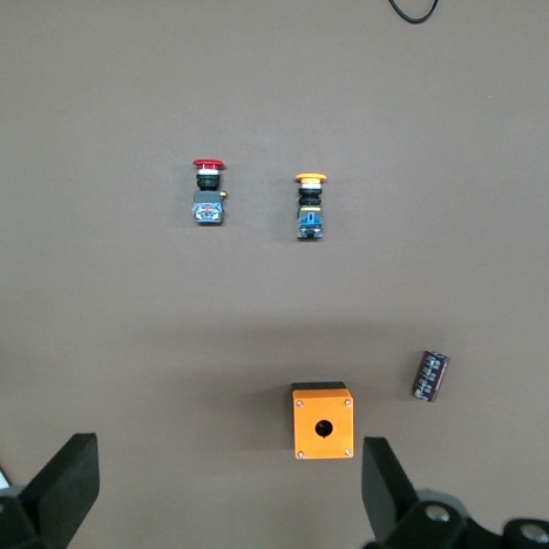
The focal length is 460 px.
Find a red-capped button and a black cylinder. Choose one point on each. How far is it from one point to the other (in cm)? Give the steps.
Red-capped button: at (209, 194), depth ≈ 56.1 cm
Black cylinder: at (428, 375), depth ≈ 59.2 cm
Offset in the image plane ≈ 36.5 cm
Depth offset = 59.2 − 56.1 = 3.1 cm
Distance = √(offset in the image plane² + depth offset²) = √(36.5² + 3.1²) = 36.6 cm
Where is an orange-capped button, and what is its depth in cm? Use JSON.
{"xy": [309, 208], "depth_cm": 55.9}
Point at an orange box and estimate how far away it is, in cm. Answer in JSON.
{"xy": [323, 424], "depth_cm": 56.5}
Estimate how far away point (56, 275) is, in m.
0.602
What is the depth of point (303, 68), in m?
0.573
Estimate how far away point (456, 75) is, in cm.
57.3
